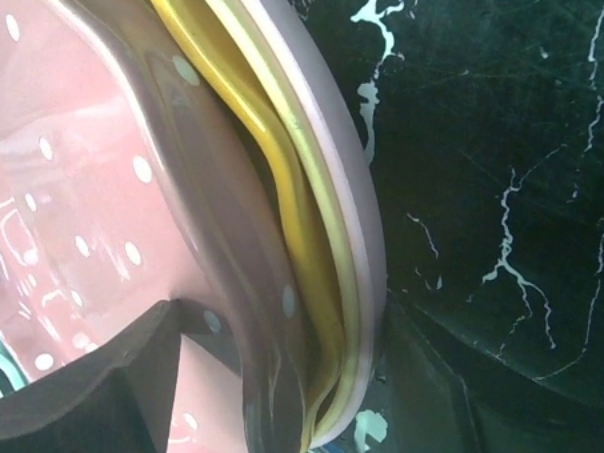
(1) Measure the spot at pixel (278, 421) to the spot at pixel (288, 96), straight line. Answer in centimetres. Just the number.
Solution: 6.7
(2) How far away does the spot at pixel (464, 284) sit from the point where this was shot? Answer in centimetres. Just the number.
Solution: 14.6
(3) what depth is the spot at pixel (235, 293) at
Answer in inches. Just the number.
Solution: 4.3
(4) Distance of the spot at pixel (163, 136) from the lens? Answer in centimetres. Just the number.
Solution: 10.3
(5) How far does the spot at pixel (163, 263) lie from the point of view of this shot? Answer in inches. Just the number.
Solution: 5.8
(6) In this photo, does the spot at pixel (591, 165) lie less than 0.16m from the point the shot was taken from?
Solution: Yes.
